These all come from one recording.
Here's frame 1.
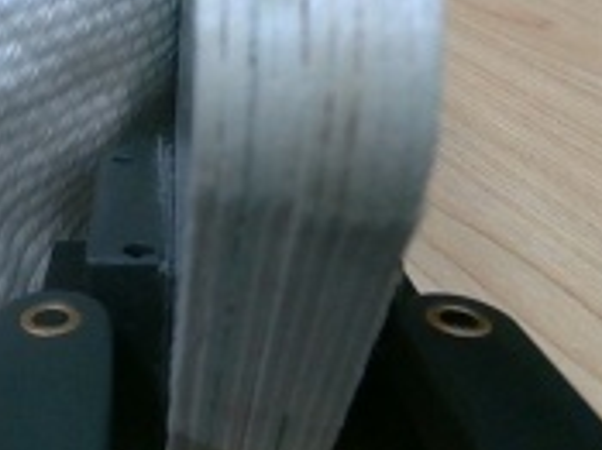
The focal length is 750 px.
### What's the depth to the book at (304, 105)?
The book at (304, 105) appears at a camera distance of 48 millimeters.

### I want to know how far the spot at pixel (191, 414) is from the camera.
From the look of it, the spot at pixel (191, 414) is 65 millimeters from the camera.

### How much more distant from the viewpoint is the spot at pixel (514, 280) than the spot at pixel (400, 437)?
The front-to-back separation from the spot at pixel (400, 437) back to the spot at pixel (514, 280) is 116 millimeters.

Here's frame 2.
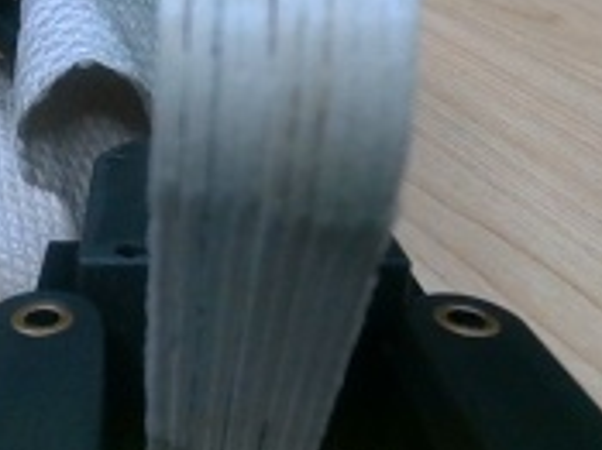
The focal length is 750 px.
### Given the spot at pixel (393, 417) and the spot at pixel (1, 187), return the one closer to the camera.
Between the spot at pixel (393, 417) and the spot at pixel (1, 187), the one more in the foreground is the spot at pixel (393, 417).

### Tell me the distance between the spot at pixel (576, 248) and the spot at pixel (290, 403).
The distance from the spot at pixel (576, 248) to the spot at pixel (290, 403) is 156 millimeters.

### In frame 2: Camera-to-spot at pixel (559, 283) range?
The distance from the camera to the spot at pixel (559, 283) comes out to 193 millimeters.

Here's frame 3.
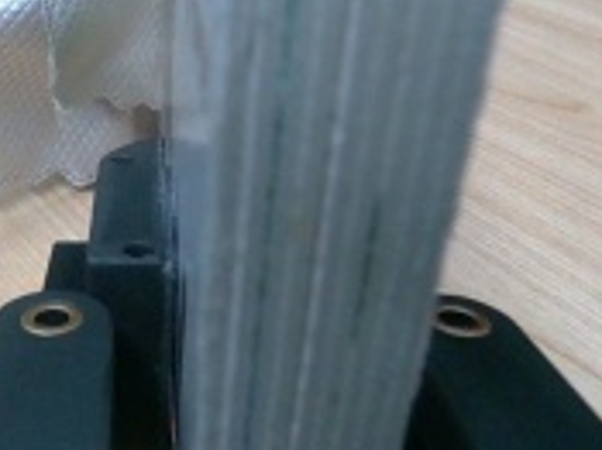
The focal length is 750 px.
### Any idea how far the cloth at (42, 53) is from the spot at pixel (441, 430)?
Between the cloth at (42, 53) and the spot at pixel (441, 430), the distance is 161 millimeters.

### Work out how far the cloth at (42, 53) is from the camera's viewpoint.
From where the picture was taken, the cloth at (42, 53) is about 192 millimeters away.

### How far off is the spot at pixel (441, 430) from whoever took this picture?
The estimated depth of the spot at pixel (441, 430) from the camera is 68 millimeters.

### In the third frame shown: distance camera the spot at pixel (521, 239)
Along the camera's viewing axis, the spot at pixel (521, 239) is 226 millimeters out.

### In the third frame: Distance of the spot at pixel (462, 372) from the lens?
Looking through the camera, the spot at pixel (462, 372) is about 72 millimeters away.

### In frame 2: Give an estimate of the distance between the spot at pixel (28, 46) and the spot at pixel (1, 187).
A string stretched from the spot at pixel (28, 46) to the spot at pixel (1, 187) would measure 39 millimeters.

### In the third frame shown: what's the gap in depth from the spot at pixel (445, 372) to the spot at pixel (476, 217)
Taking the spot at pixel (445, 372) as the reference, the spot at pixel (476, 217) is farther away by 159 millimeters.

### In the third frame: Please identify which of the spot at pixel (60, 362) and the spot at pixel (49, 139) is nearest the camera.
Measured from the camera, the closer of the spot at pixel (60, 362) and the spot at pixel (49, 139) is the spot at pixel (60, 362).

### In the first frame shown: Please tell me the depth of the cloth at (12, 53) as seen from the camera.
The distance between the lens and the cloth at (12, 53) is 95 millimeters.

